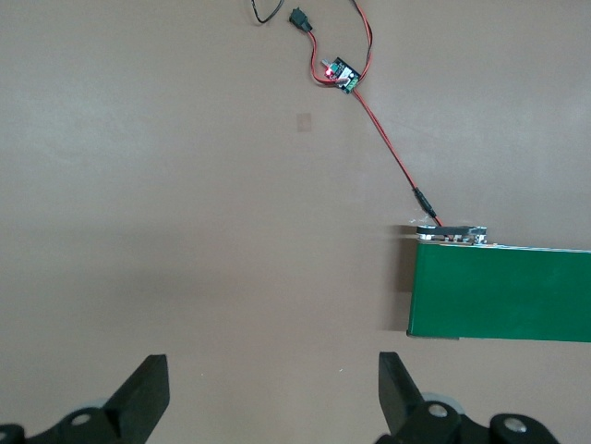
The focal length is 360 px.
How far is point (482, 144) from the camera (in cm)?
59.4
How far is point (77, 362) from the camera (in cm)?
62.8
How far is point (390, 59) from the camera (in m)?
0.570
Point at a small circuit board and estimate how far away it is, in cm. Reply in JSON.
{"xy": [337, 69], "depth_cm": 56.2}
